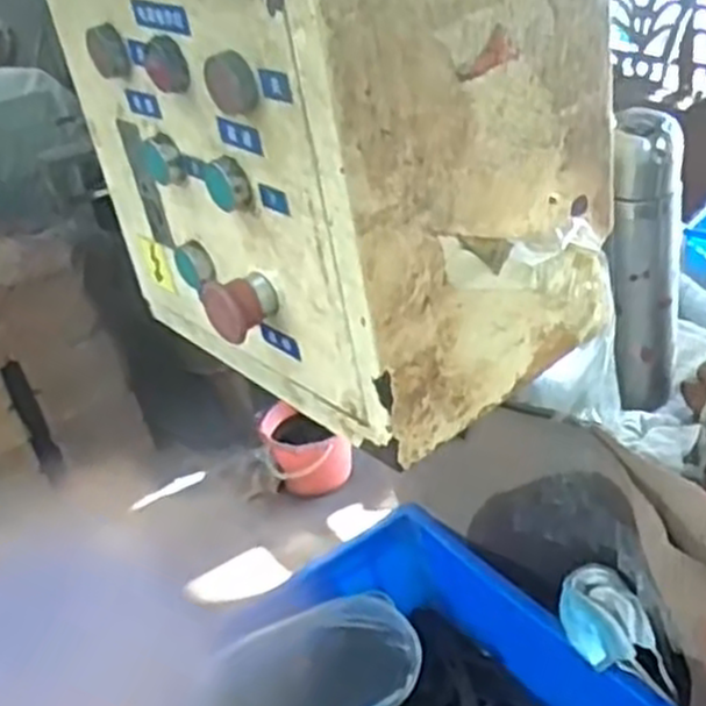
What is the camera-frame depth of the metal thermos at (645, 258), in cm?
70.2
